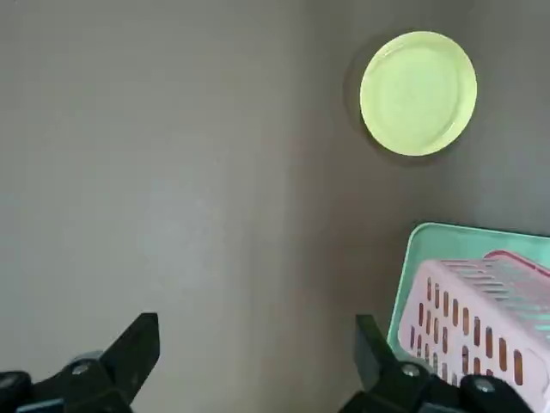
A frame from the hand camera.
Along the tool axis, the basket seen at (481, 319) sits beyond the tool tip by 14.9 cm.
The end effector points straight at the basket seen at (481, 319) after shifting 19.8 cm right and 7.0 cm down.
